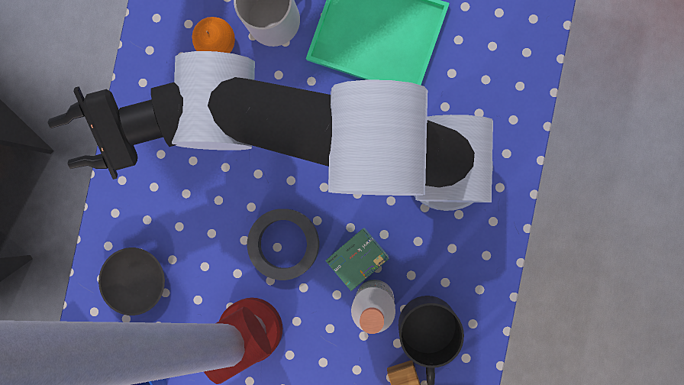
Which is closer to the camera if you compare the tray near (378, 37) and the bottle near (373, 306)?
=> The bottle.
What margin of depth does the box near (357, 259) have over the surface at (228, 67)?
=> 5.6 in.
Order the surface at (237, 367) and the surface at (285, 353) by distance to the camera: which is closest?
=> The surface at (237, 367).
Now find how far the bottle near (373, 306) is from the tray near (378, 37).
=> 17.5 in.
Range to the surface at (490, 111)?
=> 41.4 in.
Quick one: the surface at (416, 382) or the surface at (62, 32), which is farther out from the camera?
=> The surface at (62, 32).
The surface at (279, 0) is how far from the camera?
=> 42.4 in.
